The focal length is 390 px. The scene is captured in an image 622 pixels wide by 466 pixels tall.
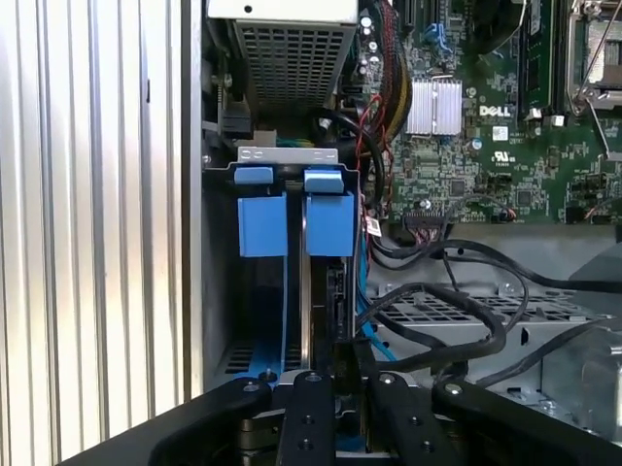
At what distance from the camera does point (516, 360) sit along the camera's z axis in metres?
0.24

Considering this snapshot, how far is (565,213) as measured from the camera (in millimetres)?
323

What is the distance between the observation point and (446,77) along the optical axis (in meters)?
0.30

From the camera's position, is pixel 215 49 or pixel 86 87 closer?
pixel 215 49

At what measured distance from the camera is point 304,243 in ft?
0.56

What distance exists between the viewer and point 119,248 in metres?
0.31

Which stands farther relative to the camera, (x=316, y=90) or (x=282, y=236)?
(x=316, y=90)

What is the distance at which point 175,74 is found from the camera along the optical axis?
31.4cm

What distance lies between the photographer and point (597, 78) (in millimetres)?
316

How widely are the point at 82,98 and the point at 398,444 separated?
345 millimetres

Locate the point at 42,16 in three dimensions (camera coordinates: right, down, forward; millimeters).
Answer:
(-214, -177, 304)

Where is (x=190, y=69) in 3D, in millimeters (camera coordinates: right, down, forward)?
(-48, -68, 154)

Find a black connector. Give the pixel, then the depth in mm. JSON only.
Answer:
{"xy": [343, 351], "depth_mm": 147}

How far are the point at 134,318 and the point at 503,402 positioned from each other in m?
0.30

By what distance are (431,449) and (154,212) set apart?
29.2cm

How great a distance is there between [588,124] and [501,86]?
8.3 centimetres

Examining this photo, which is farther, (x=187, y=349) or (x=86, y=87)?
(x=86, y=87)

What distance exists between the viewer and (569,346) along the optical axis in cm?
21.8
